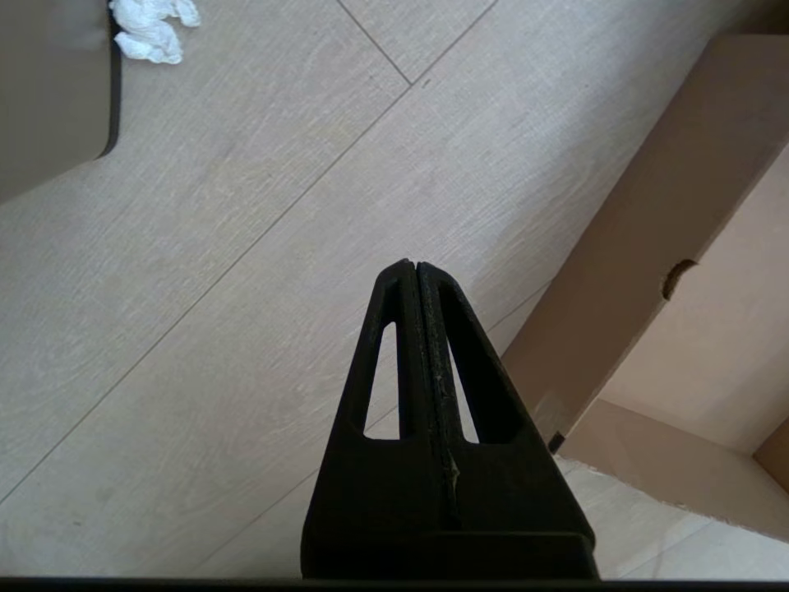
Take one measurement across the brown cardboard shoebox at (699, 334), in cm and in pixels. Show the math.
Real span ≈ 35.3 cm
Endpoints: (699, 60), (699, 512)
Span in the image = 512 - 60 = 452 px
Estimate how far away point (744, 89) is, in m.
0.35
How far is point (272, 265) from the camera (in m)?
0.45
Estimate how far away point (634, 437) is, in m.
0.48
